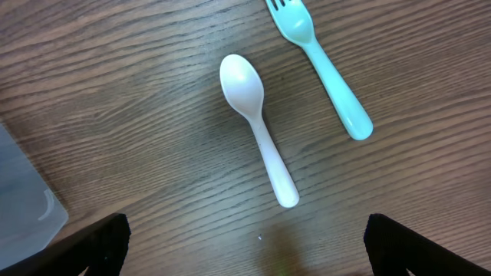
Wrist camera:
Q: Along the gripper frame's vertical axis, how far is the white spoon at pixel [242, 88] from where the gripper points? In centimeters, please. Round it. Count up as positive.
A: 2
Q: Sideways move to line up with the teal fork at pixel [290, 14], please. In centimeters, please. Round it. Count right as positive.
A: 4
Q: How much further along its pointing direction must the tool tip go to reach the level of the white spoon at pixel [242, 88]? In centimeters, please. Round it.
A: 13
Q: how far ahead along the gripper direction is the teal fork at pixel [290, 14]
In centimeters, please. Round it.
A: 14
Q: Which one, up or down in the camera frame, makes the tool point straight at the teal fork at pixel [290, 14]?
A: up
